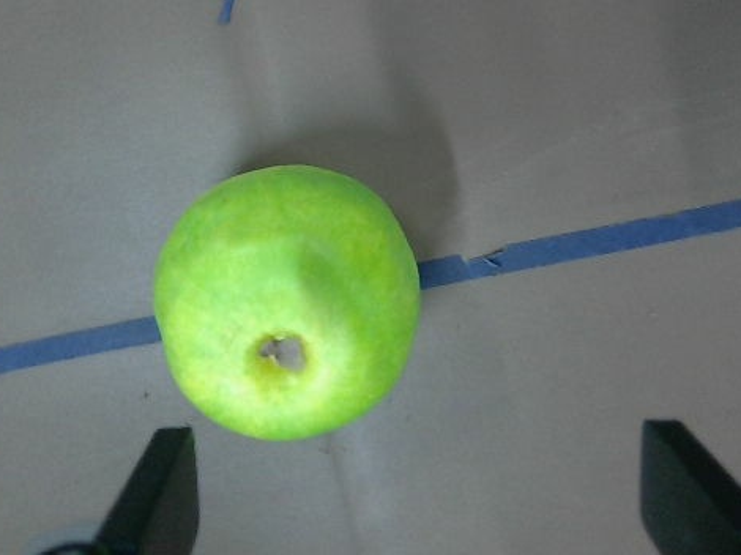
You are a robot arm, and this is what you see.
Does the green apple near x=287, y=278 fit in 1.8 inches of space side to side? no
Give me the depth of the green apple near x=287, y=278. about 19.3 centimeters
